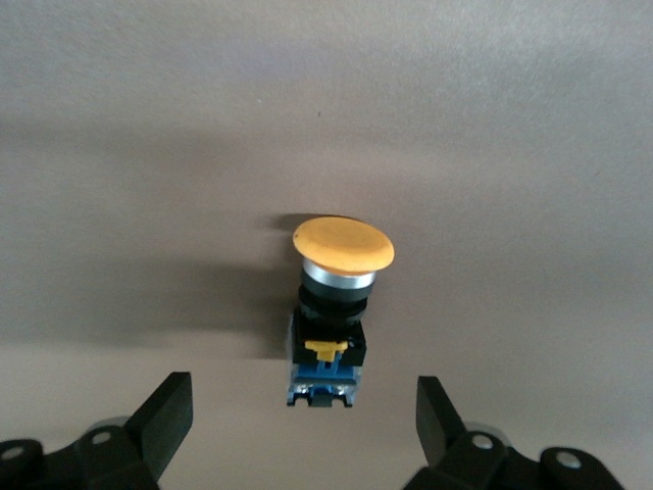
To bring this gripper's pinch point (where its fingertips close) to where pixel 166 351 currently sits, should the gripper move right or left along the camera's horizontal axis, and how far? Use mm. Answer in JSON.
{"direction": "left", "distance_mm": 69}

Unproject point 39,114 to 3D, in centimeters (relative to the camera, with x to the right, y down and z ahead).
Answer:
(-10.1, -4.7, 13.7)

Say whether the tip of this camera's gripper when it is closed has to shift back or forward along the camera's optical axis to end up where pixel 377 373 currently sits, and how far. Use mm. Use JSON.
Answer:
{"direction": "forward", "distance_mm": 48}

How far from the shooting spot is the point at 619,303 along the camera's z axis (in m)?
0.206

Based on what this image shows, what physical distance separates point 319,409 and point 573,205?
16.5 cm

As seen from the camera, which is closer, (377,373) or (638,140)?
(638,140)

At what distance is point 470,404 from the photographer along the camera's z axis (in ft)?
0.761

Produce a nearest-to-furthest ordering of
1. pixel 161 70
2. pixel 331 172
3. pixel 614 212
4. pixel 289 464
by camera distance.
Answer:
1. pixel 161 70
2. pixel 331 172
3. pixel 614 212
4. pixel 289 464

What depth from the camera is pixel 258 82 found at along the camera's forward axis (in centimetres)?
13.9

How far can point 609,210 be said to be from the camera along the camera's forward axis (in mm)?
178

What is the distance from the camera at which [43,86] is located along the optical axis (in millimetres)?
133

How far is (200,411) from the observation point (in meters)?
0.213

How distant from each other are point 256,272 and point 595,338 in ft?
0.615

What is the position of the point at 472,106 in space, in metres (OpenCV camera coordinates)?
(0.055, -0.054, 0.150)

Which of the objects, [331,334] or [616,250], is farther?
[616,250]

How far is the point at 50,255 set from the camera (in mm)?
162

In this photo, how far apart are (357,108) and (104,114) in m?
0.090

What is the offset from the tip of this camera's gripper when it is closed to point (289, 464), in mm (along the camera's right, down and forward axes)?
(-15, 70, 78)

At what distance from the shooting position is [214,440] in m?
0.225

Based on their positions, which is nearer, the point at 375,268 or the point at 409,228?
the point at 375,268

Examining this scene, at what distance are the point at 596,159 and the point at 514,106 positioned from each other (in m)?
0.047

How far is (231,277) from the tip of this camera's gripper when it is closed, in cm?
6.1

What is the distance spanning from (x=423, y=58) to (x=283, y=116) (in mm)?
54

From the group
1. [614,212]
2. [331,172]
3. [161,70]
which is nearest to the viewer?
[161,70]

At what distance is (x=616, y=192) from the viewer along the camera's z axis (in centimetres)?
17.4

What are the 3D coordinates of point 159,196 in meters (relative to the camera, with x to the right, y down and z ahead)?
(-0.067, -0.021, 0.155)

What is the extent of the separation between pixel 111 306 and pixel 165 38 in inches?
4.52
